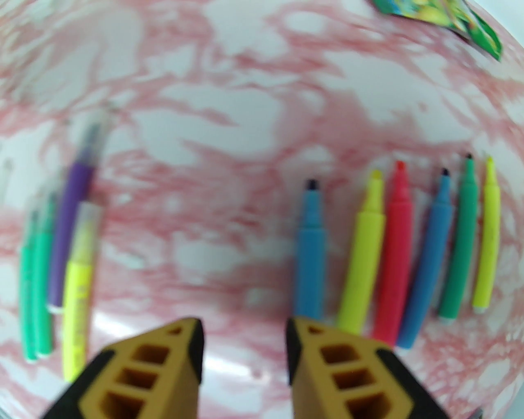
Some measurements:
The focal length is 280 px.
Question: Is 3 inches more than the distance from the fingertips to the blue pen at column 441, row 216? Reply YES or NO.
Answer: NO.

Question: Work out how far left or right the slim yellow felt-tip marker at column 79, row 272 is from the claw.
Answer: 3.8 inches left.

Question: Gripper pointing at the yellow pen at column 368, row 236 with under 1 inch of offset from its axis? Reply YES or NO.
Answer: NO.

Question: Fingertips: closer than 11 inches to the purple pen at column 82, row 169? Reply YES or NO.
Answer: YES.

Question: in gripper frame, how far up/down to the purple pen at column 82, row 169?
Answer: 1.4 inches up.

